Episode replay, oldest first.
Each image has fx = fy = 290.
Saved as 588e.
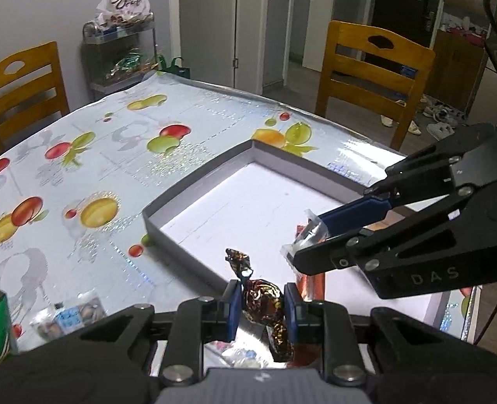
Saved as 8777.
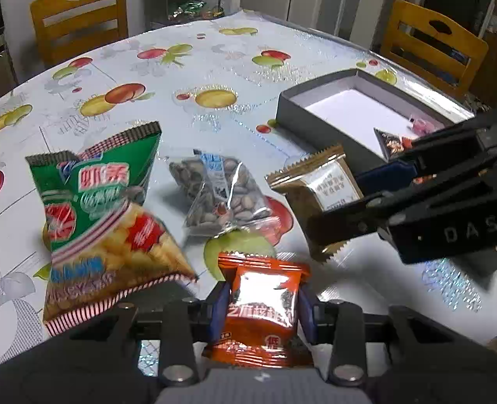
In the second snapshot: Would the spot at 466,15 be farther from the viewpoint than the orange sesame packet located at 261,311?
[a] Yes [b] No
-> [a] Yes
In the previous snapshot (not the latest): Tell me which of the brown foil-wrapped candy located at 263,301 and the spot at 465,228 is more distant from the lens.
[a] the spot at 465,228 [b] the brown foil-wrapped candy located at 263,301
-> [b] the brown foil-wrapped candy located at 263,301
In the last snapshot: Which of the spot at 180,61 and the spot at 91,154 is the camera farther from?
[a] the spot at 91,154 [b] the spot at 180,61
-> [b] the spot at 180,61
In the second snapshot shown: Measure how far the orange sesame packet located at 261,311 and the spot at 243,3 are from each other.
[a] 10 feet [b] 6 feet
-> [a] 10 feet
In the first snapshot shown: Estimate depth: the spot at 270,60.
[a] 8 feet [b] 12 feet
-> [a] 8 feet
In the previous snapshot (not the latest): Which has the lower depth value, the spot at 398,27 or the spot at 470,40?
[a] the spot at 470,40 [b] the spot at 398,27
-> [a] the spot at 470,40
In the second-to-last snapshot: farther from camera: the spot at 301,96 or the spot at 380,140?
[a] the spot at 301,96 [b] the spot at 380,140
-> [a] the spot at 301,96
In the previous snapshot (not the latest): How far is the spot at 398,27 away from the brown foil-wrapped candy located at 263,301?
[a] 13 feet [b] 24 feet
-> [a] 13 feet
